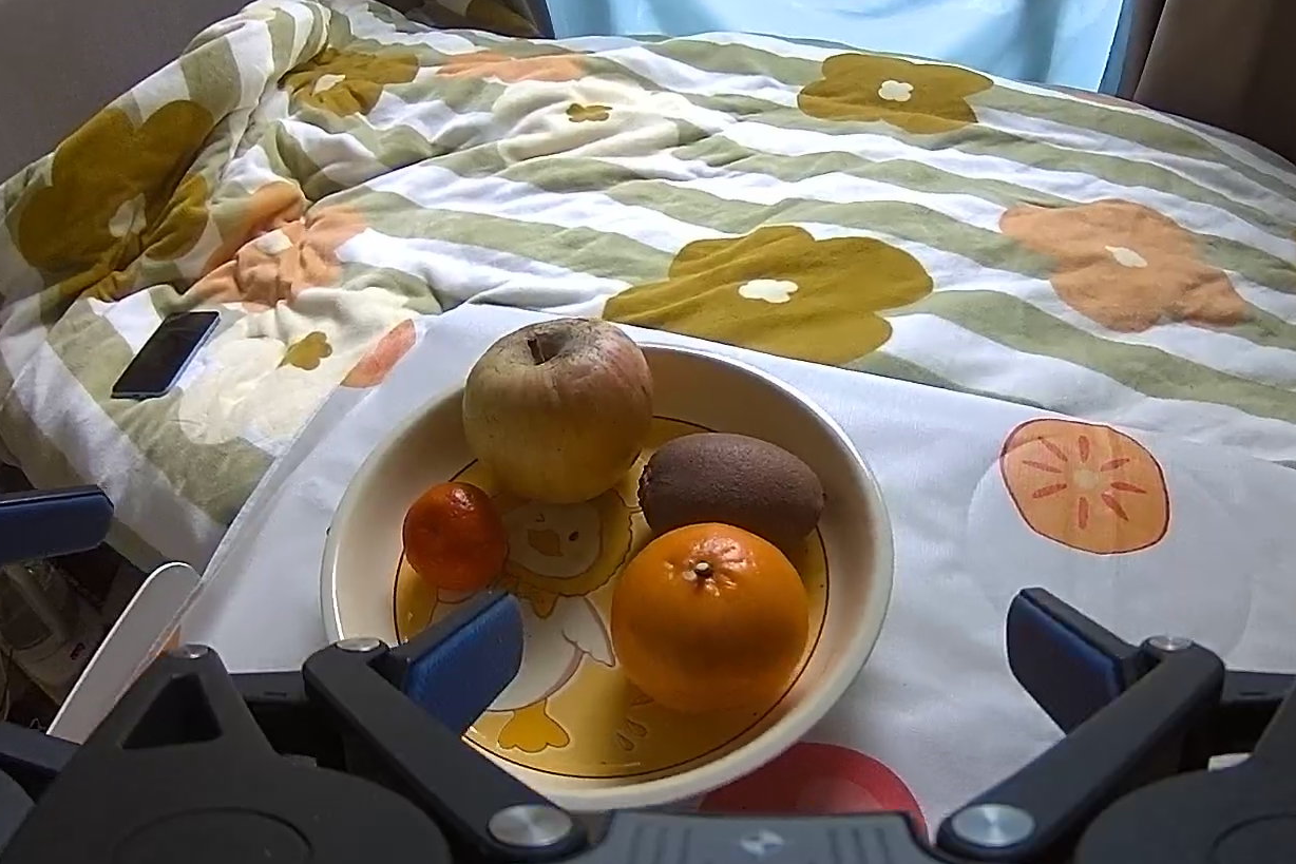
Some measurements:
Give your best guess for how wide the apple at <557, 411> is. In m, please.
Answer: Approx. 0.070 metres.
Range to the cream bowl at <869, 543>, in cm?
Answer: Approx. 26.0 centimetres.
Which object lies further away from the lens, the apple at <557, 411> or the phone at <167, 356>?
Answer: The phone.
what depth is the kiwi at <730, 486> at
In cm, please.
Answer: Approx. 26.7 centimetres.
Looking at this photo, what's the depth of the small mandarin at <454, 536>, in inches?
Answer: Approx. 9.9 inches.
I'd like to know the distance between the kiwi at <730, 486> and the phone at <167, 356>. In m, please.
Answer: Approx. 0.710 metres.
